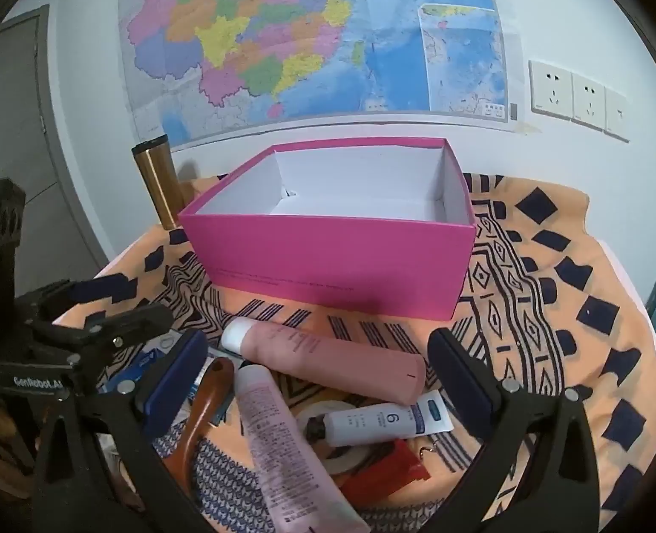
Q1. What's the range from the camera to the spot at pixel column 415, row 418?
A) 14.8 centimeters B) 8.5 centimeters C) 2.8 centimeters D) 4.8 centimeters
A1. A

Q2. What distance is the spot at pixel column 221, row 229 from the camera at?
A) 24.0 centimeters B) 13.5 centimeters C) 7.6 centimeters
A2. A

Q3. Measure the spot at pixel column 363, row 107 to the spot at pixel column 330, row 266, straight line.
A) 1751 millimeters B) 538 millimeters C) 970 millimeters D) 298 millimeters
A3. D

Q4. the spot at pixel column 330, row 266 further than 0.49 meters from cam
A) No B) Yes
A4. A

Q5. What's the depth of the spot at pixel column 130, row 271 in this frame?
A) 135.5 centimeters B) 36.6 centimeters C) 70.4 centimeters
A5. B

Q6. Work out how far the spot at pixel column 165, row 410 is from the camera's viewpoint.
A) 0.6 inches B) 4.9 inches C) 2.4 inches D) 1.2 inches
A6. C

